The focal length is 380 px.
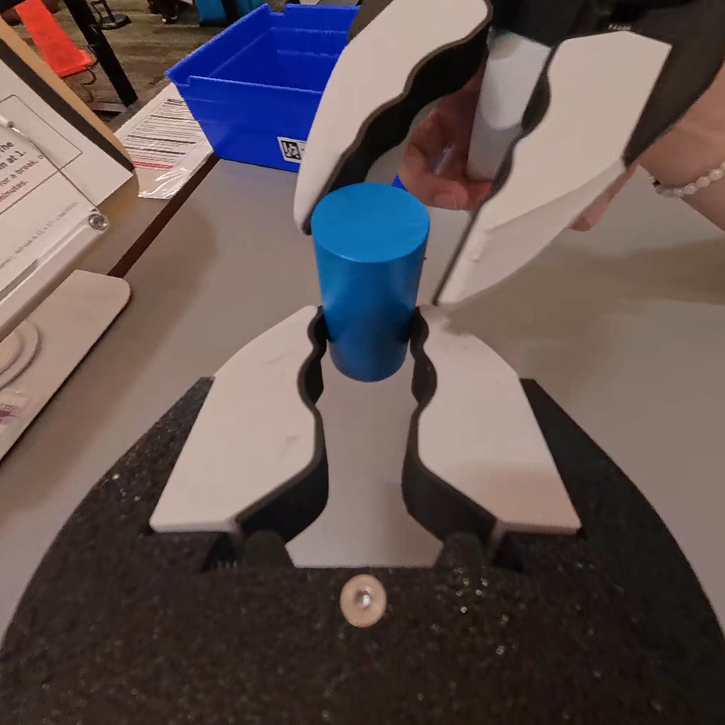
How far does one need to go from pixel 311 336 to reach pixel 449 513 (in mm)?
62

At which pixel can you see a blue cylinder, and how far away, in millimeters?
(369,281), 92 millimeters

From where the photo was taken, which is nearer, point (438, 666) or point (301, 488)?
point (438, 666)

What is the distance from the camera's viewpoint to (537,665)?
4.5cm

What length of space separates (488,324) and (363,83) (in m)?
0.249

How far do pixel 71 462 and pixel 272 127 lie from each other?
0.374 m

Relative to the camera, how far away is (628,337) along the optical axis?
0.301m

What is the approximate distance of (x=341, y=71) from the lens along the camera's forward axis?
0.334ft

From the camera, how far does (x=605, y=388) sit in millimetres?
282

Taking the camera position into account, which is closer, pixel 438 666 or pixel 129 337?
pixel 438 666

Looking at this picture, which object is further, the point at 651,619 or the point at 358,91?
the point at 358,91

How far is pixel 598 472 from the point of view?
0.071m

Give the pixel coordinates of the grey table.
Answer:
(598, 379)

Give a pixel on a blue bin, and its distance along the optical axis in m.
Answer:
[257,86], 0.365 m

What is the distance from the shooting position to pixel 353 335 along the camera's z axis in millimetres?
113

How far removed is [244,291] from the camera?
366mm

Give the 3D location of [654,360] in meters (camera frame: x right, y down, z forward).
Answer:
(0.225, -0.002, 0.289)

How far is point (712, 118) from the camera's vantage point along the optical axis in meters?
0.178

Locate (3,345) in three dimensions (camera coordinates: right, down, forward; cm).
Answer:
(-32.3, -1.7, 34.3)

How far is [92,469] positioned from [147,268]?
8.25 inches
